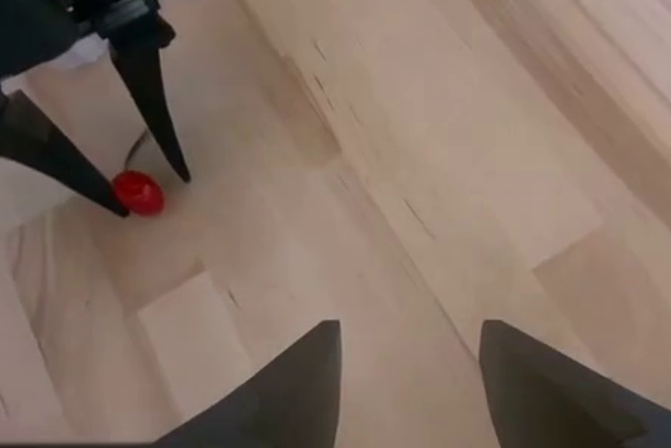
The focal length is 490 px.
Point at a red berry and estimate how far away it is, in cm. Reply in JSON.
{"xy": [139, 193], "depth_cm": 24.9}
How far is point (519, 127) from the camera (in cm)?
26.2
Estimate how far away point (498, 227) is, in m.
0.248
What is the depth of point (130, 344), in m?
0.244
